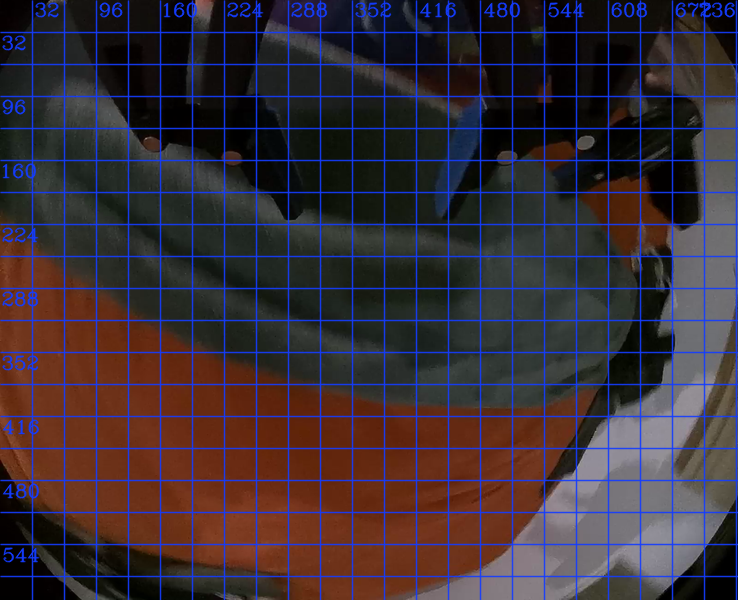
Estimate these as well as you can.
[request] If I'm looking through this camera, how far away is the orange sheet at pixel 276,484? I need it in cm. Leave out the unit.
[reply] 24.2
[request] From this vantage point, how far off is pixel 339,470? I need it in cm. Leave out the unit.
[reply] 26.4
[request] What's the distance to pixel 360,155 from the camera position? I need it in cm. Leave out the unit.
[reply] 16.1
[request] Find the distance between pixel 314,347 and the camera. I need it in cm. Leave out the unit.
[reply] 18.0
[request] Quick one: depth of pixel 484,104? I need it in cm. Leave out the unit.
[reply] 6.2
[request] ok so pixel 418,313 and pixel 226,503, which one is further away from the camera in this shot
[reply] pixel 226,503
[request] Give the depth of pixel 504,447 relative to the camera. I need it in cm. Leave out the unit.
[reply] 37.7
